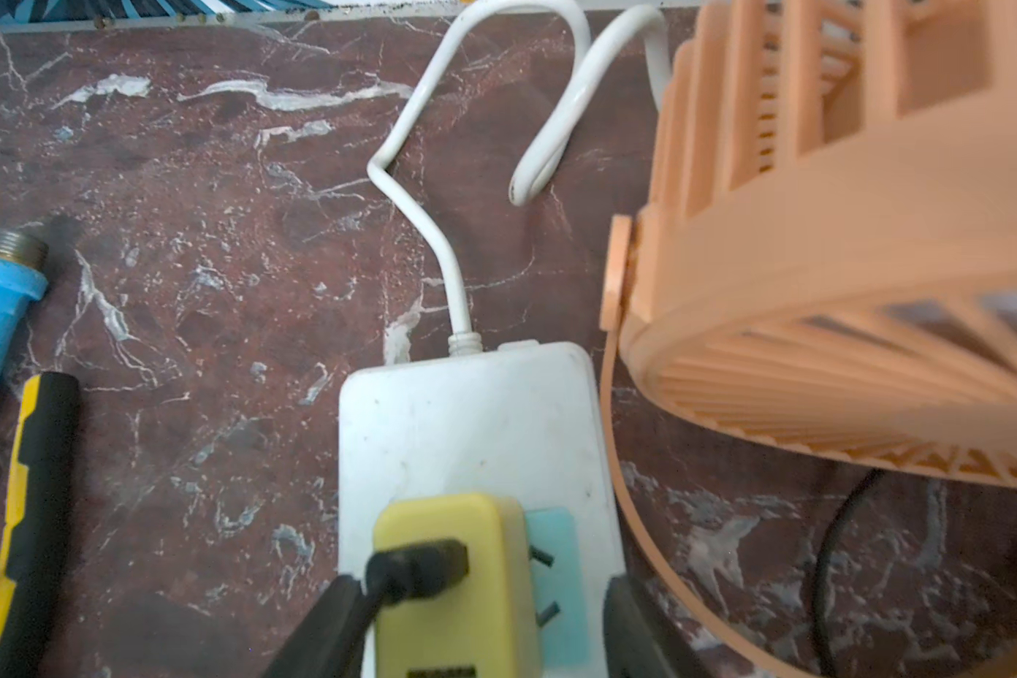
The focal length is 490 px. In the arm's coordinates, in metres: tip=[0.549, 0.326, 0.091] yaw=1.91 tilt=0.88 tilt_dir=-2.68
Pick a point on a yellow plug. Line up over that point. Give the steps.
Yellow plug: pixel (457, 644)
Where the gripper would land: (485, 601)
Gap right in the image ≈ -0.003 m
Gap up in the image ≈ -0.005 m
Image right, in the arm's axes = (cos(yaw), sin(yaw)) = (cos(1.91), sin(1.91)) = (-0.333, 0.943)
Image up, in the arm's axes = (-sin(yaw), cos(yaw)) = (-0.943, -0.333)
Move = gap right × image right + gap up × image up = -0.003 × (-0.333, 0.943) + (-0.005) × (-0.943, -0.333) = (0.006, -0.001) m
New position = tip + move = (0.549, 0.326) + (0.006, -0.001) = (0.555, 0.325) m
Distance to move = √(0.006² + (-0.001)²) = 0.006 m
Lined up already (within 0.02 m)? 0.006 < 0.02, so yes
